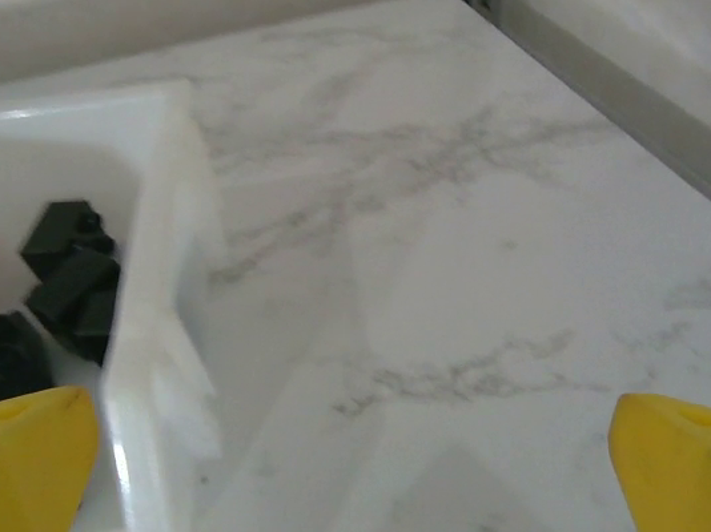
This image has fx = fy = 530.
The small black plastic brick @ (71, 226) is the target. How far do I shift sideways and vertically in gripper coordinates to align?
Move the gripper 12.3 centimeters to the left and 2.6 centimeters down.
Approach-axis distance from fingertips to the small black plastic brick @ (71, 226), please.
About 13.3 centimeters along the axis.
